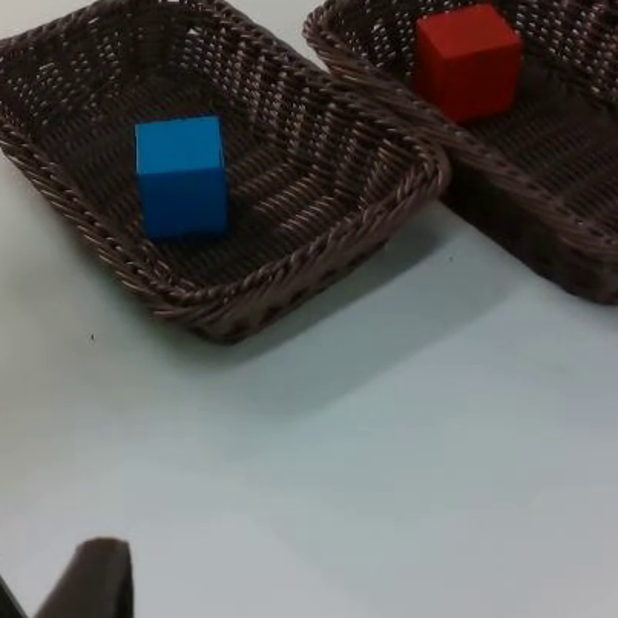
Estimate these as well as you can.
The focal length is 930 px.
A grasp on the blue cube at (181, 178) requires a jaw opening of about 2.0 inches.
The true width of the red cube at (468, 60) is 2.5 inches.
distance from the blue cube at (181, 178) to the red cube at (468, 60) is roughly 7.7 inches
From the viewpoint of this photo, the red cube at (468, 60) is 22.5 inches away.
